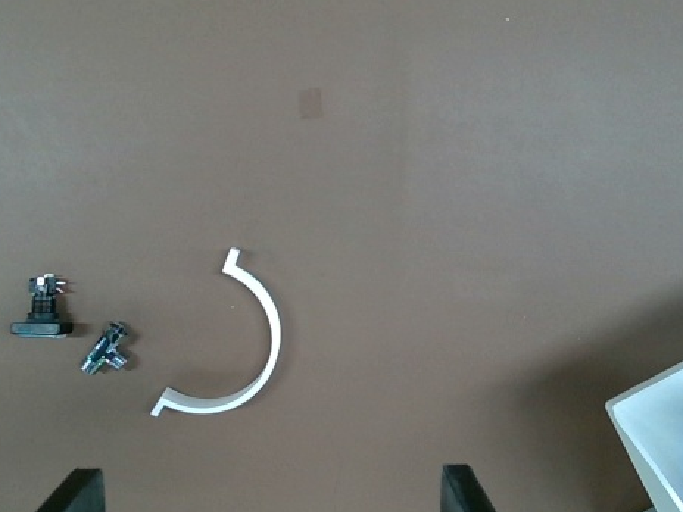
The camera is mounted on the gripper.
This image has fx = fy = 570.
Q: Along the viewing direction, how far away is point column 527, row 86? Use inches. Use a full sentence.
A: Point column 527, row 86 lies at roughly 23.2 inches from the camera.
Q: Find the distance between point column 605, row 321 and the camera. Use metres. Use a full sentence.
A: Looking through the camera, point column 605, row 321 is about 0.614 metres away.
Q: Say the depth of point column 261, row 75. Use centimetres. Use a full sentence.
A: The distance between the lens and point column 261, row 75 is 57.6 centimetres.
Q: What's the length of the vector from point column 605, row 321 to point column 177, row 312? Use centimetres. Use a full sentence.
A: Between point column 605, row 321 and point column 177, row 312, the distance is 45.2 centimetres.
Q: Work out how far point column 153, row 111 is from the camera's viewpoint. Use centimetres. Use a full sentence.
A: Point column 153, row 111 sits 57.4 centimetres from the camera.
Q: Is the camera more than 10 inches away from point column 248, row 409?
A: Yes
